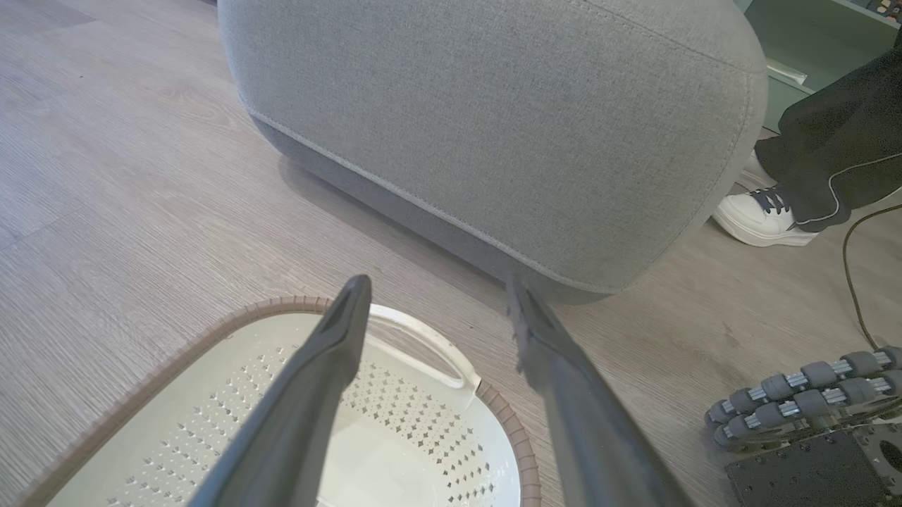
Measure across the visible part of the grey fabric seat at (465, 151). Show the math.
Physical size ≈ 50.3 cm
Endpoints: (281, 151), (750, 151)
Size in pixels = 750 − 281 = 469 px
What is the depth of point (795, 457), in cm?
28.2
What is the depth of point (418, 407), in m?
0.275
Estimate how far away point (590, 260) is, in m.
0.328
